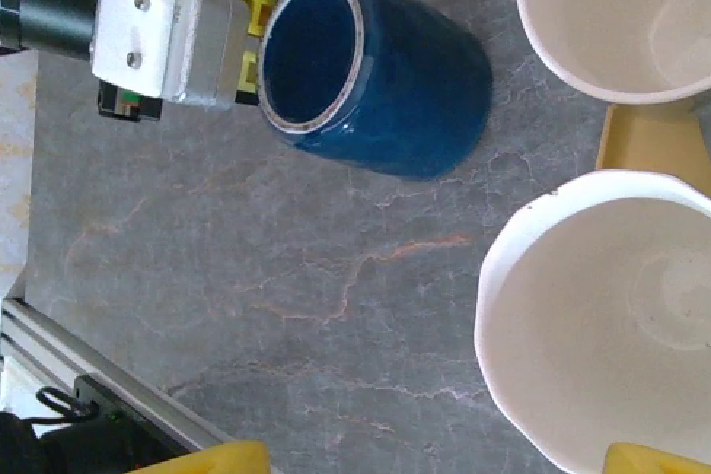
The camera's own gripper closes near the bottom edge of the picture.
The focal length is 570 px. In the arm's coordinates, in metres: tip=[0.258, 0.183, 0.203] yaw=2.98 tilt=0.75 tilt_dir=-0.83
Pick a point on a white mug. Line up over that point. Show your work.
White mug: pixel (635, 318)
Spot straight below the gripper: (686, 335)
Error right in the image ≈ -0.020 m
Error up in the image ≈ 0.006 m
Image right, in the arm's axes = (cos(yaw), sin(yaw)) = (cos(2.98), sin(2.98)) = (-0.987, 0.161)
Image up, in the arm's axes = (-sin(yaw), cos(yaw)) = (-0.161, -0.987)
Move = error right × image right + error up × image up = -0.020 × (-0.987, 0.161) + 0.006 × (-0.161, -0.987) = (0.019, -0.009) m
New position = tip + move = (0.258, 0.183) + (0.019, -0.009) = (0.277, 0.174) m
Length of the move = √(0.019² + (-0.009)²) = 0.021 m
Lined up before moving (within 0.02 m)? 0.021 ≥ 0.02, so no
